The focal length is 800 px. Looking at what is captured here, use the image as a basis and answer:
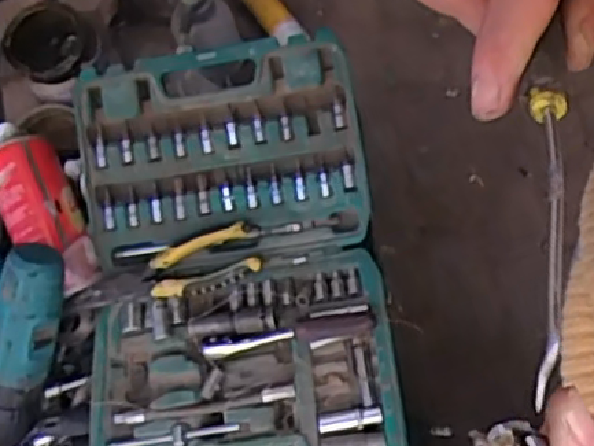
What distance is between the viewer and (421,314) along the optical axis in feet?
4.617

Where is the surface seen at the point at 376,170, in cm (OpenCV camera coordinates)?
(15.7, -10.3, 155.1)

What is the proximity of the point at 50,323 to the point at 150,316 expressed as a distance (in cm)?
7.8

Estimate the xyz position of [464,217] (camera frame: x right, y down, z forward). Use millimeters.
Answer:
(313, -11, 1473)

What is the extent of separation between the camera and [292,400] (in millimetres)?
662

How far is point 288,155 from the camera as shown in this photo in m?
0.704

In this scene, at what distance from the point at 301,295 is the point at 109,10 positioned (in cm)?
95.6

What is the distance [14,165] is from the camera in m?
0.718

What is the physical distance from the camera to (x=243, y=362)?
68.8 cm

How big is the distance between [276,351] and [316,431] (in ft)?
0.251

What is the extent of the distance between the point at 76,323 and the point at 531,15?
0.612 meters

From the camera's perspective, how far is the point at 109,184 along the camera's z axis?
28.25 inches

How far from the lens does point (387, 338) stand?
660 millimetres

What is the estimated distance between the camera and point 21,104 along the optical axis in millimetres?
1405

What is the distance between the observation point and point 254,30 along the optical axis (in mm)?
1456

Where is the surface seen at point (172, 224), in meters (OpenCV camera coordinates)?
(-0.107, 0.000, 0.718)

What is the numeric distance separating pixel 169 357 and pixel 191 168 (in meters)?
0.161

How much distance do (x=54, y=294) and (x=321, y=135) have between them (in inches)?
9.94
